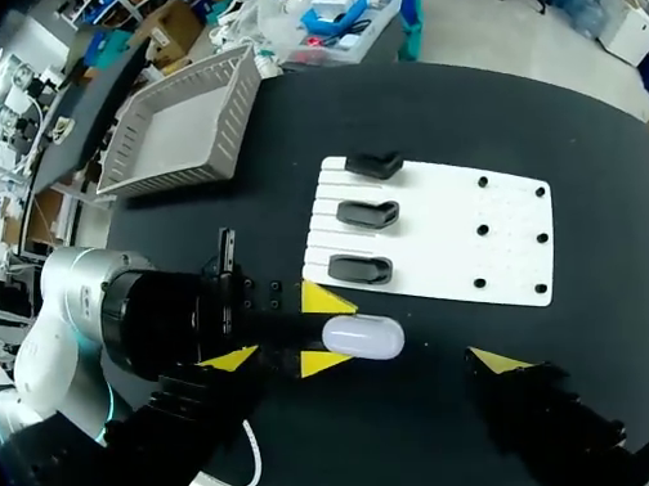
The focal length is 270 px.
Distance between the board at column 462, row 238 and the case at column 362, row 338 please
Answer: 0.196m
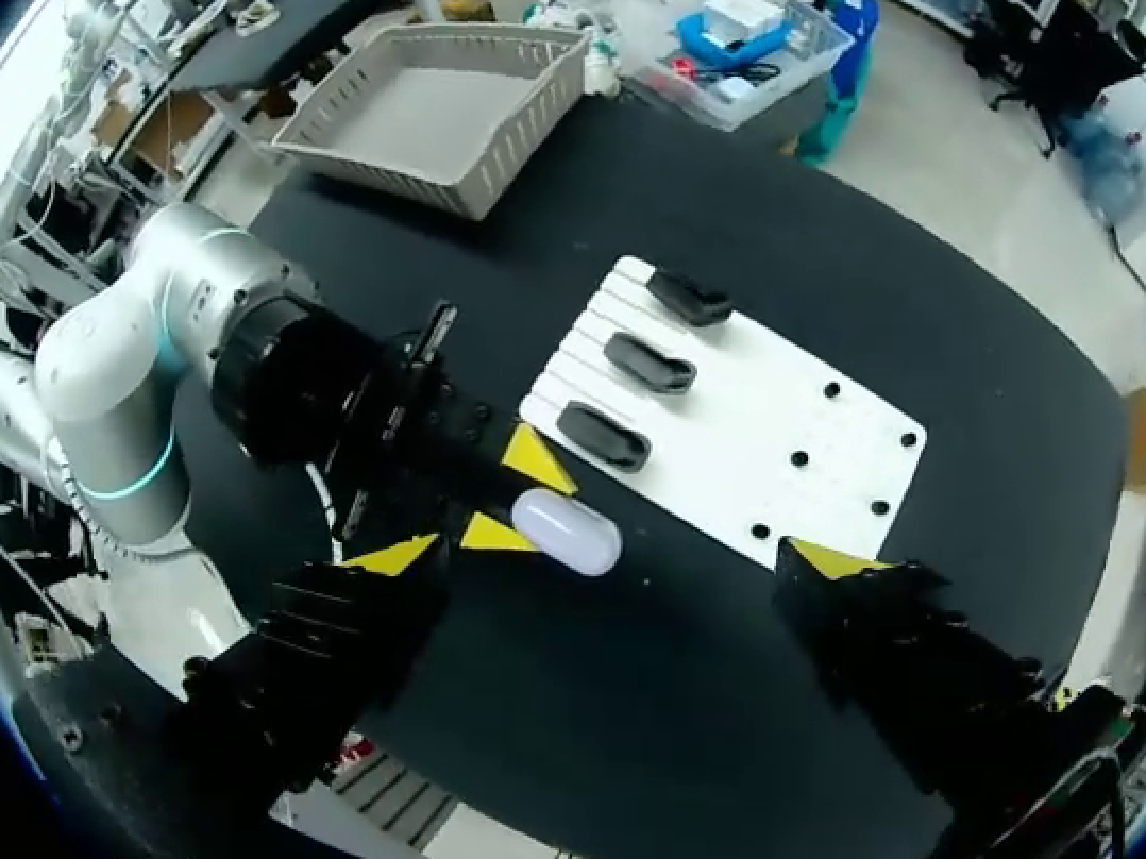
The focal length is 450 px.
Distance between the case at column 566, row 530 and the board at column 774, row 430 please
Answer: 0.203m
